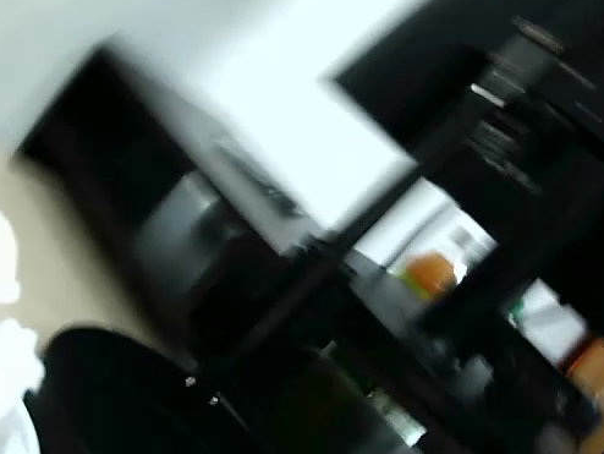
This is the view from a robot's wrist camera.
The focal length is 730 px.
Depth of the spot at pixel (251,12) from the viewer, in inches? About 27.0 inches.
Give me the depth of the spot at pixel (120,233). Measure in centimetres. About 57.8 centimetres.
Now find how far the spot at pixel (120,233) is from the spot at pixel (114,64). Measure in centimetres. About 14.6 centimetres.
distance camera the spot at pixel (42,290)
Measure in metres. About 0.442 metres.
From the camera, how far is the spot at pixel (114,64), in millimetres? About 591 millimetres.
